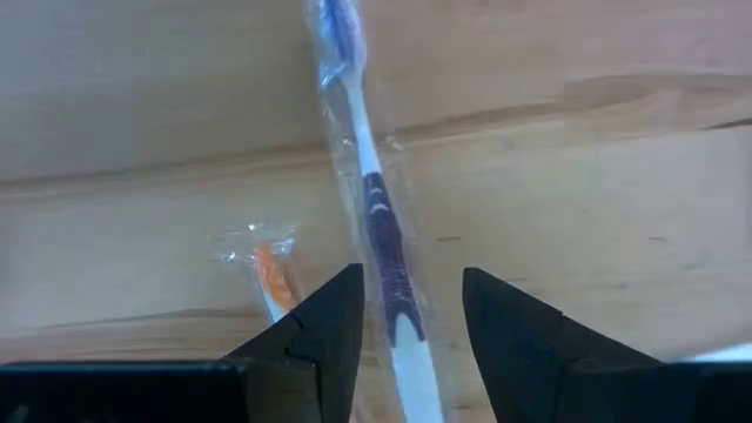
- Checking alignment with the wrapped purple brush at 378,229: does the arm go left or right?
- The answer is left.
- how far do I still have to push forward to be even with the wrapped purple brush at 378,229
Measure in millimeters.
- 31 mm or so.
